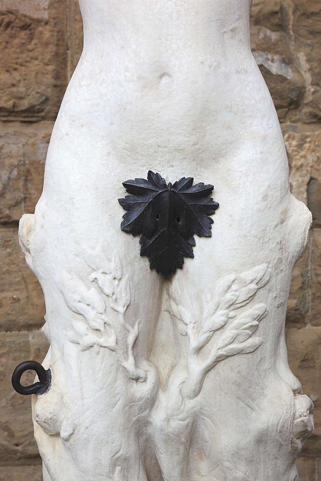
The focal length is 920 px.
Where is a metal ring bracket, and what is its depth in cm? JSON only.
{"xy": [35, 386], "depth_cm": 172.6}
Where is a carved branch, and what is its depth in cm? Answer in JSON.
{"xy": [220, 323], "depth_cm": 167.4}
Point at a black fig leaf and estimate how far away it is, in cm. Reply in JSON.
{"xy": [167, 218], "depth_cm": 170.0}
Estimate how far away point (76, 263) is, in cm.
167.2
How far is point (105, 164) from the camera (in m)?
1.67
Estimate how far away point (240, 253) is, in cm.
166.6
